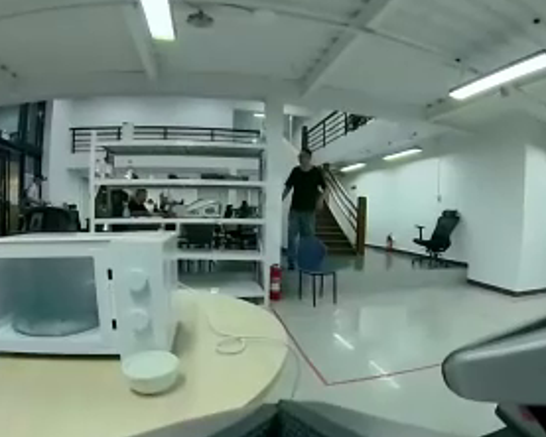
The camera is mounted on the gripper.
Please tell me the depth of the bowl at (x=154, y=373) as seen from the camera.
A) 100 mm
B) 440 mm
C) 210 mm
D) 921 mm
B
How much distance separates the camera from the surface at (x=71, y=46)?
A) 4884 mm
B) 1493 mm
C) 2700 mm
C
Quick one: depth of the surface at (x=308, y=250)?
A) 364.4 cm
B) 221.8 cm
A
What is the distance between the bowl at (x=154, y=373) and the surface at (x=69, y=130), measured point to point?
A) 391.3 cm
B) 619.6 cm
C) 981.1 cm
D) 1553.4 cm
B
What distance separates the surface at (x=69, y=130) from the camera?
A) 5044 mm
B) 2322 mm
A
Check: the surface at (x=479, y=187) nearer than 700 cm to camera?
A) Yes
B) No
A
